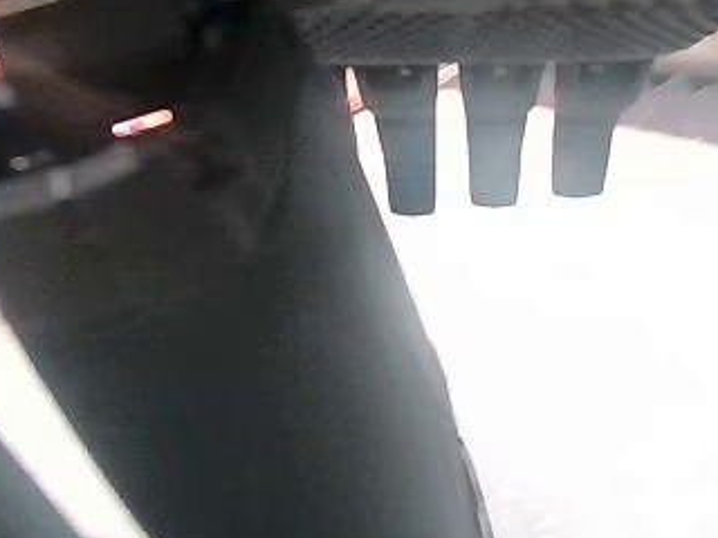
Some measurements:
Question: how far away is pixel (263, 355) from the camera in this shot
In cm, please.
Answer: Its depth is about 6.8 centimeters.

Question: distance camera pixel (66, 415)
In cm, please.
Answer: Pixel (66, 415) sits about 7.2 centimeters away.

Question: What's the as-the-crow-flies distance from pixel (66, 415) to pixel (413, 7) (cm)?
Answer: 5.3 centimeters or so.

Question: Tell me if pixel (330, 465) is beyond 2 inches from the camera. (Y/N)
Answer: Y

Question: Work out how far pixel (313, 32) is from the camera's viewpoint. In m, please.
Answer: The camera is 0.069 meters from pixel (313, 32).

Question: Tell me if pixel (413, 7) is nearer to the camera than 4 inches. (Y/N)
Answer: Y

